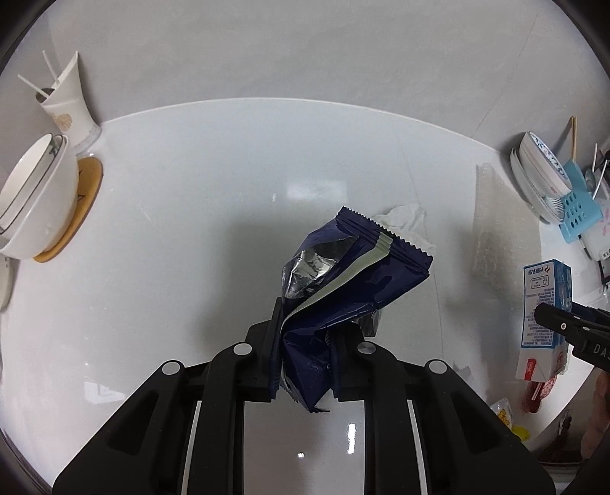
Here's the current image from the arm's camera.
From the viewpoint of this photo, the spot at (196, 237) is 20.3 centimetres away.
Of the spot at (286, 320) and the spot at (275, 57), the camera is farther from the spot at (275, 57).
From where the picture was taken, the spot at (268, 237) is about 20.9 centimetres away.
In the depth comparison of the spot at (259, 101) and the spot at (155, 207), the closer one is the spot at (155, 207).
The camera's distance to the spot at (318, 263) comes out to 9.9 centimetres.
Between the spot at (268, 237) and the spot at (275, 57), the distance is 25.8 centimetres.
